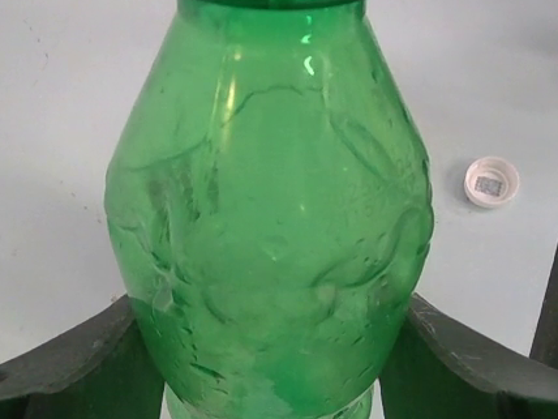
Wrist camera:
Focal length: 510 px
If the camera swivels sideways, in which direction, left or right, does the white cap at pixel (492, 178) get centred before it is lost? right
Suppose both were swapped for identical balls at the same spots. Which ball would appear larger, the green bottle at pixel (269, 210) or the white cap at pixel (492, 178)? the green bottle
If the white cap at pixel (492, 178) and the green bottle at pixel (269, 210) swapped places, would the white cap at pixel (492, 178) end up farther left in the picture? yes
